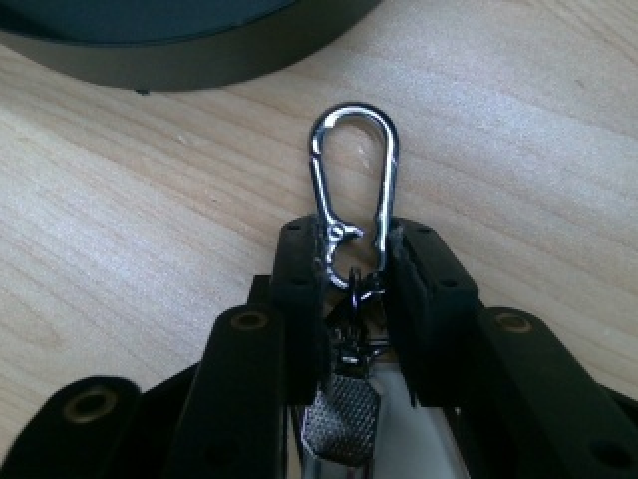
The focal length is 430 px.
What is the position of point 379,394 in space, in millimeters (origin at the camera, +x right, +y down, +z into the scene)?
(12, 31, 88)

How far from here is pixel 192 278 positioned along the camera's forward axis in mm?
111

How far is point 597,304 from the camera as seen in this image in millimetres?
111

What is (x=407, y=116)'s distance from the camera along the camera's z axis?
109 millimetres

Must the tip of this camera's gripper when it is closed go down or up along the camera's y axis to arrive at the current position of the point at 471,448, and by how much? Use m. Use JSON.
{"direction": "down", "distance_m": 0.028}

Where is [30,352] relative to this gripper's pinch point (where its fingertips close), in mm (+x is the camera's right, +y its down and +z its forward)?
(-84, 23, 0)

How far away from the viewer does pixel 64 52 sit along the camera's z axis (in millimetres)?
84

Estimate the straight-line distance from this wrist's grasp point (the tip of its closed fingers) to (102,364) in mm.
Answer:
70

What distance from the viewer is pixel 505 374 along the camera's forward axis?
6.1 cm

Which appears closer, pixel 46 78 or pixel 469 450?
pixel 469 450

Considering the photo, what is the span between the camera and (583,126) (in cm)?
10.9

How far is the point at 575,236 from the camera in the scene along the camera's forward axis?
11.0cm

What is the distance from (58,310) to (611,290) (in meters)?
0.14

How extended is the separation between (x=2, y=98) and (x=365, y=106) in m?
0.09

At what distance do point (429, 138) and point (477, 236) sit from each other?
28 millimetres

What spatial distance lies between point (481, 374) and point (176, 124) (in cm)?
8.9

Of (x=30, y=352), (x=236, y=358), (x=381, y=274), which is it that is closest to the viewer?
(x=236, y=358)

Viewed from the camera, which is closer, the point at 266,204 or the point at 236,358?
the point at 236,358

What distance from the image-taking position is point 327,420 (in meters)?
0.09

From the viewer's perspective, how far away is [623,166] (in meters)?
0.11

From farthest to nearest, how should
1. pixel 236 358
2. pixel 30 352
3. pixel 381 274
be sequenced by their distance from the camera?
pixel 30 352 → pixel 381 274 → pixel 236 358

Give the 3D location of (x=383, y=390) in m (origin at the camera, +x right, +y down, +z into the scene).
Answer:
(0.014, 0.032, 0.091)

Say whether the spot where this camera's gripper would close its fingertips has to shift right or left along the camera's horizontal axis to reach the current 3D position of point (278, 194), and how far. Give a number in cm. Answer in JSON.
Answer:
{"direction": "left", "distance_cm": 1.9}

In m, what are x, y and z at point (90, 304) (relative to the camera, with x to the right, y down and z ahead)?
(-0.059, 0.017, 0.112)

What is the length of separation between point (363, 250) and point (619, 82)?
7.9 centimetres

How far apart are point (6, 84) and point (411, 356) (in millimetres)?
117

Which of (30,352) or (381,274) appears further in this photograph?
(30,352)
